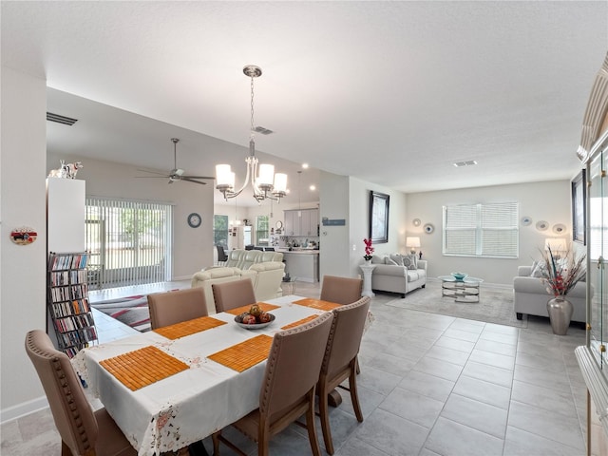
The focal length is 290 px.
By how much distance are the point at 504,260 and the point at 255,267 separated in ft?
20.8

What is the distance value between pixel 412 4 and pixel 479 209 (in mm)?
7339

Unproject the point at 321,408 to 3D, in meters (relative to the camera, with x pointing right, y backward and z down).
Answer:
(0.11, -1.86, 1.15)

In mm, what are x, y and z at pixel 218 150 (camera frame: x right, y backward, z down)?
(-1627, -5508, -1465)

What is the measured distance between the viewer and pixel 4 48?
1.92 metres

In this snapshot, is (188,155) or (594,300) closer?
(594,300)

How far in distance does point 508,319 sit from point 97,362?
17.6 ft

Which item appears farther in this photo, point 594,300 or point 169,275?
point 169,275

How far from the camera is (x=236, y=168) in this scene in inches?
267

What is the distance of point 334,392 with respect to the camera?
2.41 m

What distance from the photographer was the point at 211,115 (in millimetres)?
3025

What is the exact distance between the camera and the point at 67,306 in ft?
8.81

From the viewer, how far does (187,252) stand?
793 cm

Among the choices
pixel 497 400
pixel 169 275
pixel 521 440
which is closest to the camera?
pixel 521 440

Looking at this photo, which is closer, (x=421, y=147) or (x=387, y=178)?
(x=421, y=147)

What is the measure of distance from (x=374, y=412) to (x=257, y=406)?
118cm

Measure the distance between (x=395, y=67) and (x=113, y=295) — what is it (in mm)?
6608

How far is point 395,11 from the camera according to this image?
1.58 meters

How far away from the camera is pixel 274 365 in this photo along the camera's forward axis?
139cm

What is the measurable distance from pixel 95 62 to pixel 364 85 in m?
2.01

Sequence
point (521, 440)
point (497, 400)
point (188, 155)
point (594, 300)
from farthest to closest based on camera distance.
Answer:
point (188, 155), point (497, 400), point (521, 440), point (594, 300)

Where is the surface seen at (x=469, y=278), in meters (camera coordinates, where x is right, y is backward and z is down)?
(3.30, -5.80, 1.01)

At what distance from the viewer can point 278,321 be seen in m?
2.25
